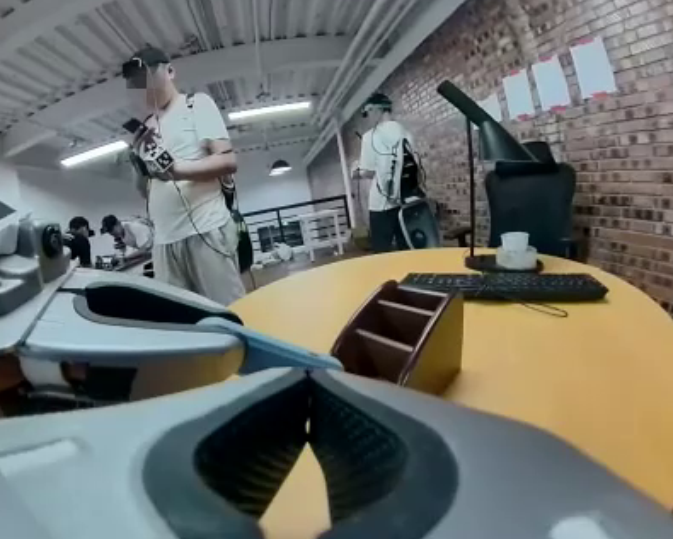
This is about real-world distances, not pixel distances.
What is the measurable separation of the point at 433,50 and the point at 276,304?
8.769 ft

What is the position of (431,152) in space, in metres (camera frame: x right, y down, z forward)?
(1.029, -1.206, 2.486)

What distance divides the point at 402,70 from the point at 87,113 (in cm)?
385.1

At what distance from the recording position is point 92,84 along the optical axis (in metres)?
1.831

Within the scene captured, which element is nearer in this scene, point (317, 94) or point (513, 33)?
point (513, 33)

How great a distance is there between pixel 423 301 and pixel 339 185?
4709mm

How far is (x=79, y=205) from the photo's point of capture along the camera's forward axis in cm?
356.4

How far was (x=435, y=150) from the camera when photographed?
2.425 m

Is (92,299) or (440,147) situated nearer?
(92,299)

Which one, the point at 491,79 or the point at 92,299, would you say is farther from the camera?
the point at 491,79

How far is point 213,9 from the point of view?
60.02 inches

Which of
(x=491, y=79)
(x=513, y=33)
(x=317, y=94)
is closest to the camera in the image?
(x=513, y=33)

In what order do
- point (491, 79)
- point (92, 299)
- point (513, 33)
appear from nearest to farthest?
point (92, 299) < point (513, 33) < point (491, 79)

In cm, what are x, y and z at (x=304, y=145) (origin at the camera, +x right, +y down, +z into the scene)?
(-61.0, -242.3, 465.2)

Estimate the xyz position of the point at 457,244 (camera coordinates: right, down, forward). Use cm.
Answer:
(124.1, -23.4, 253.0)

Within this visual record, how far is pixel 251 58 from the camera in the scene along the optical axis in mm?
2273

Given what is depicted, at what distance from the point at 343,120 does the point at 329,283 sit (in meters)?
4.502

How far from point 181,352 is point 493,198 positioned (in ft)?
5.567

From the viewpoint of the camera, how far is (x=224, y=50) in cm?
216.3

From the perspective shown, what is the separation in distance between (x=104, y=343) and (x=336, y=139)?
515.7 cm

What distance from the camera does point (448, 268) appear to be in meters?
0.732

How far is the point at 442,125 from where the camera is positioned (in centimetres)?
218.7

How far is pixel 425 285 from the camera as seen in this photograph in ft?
1.892
